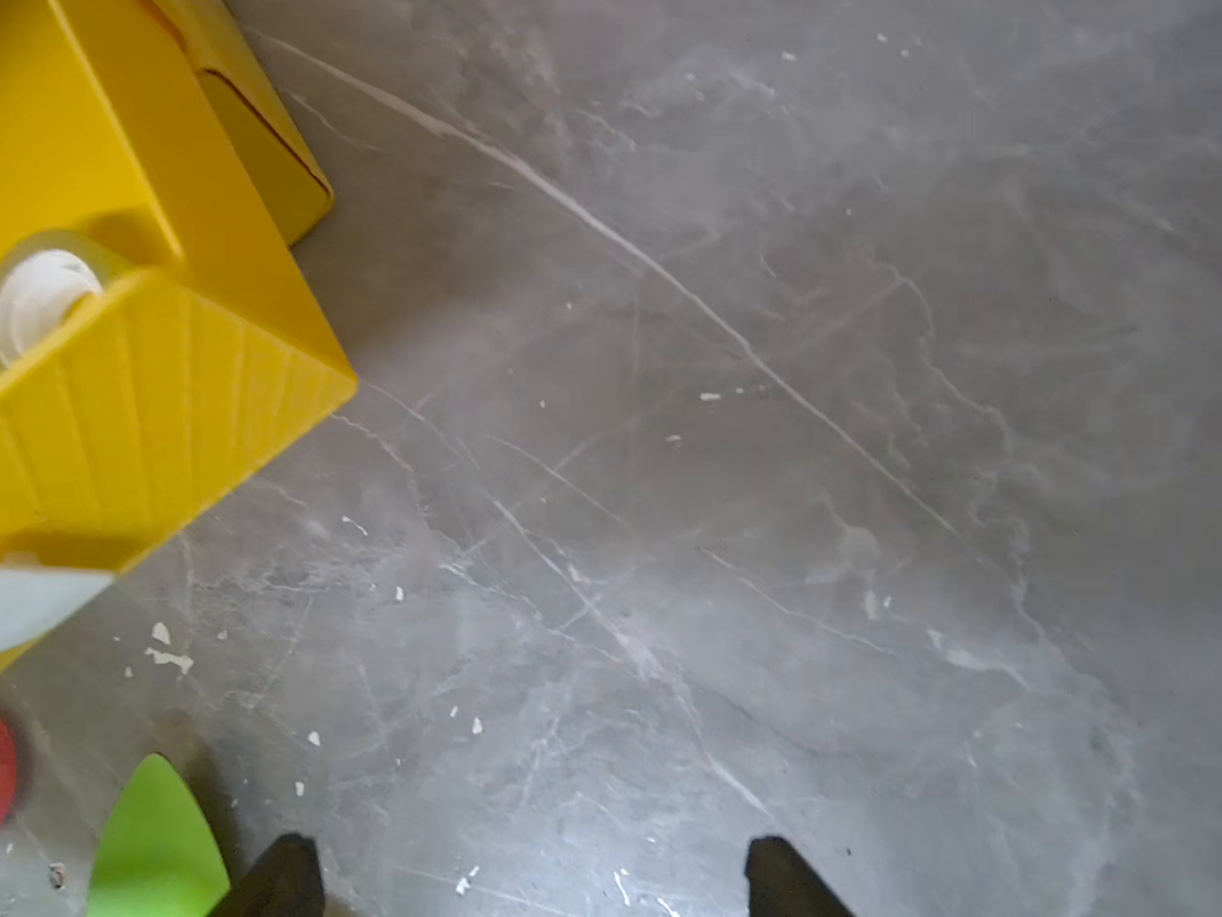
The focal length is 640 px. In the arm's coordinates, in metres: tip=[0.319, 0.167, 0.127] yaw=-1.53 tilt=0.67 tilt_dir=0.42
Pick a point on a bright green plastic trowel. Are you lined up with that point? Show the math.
Bright green plastic trowel: pixel (158, 871)
Going straight down, the gripper lands at: (627, 727)
Offset right in the image ~ -0.176 m
Offset up in the image ~ -0.057 m
Image right, in the arm's axes = (cos(yaw), sin(yaw)) = (cos(-1.53), sin(-1.53)) = (0.041, -0.999)
Image up, in the arm's axes = (-sin(yaw), cos(yaw)) = (0.999, 0.041)
Move = offset right * image right + offset up * image up = -0.176 * (0.041, -0.999) + (-0.057) * (0.999, 0.041) = (-0.064, 0.173) m
Target = tip + move = (0.319, 0.167) + (-0.064, 0.173) = (0.255, 0.340) m
Distance to move = sqrt((-0.064)**2 + 0.173**2) = 0.184 m
Lined up (within 0.02 m)? 0.184 >= 0.02, so no
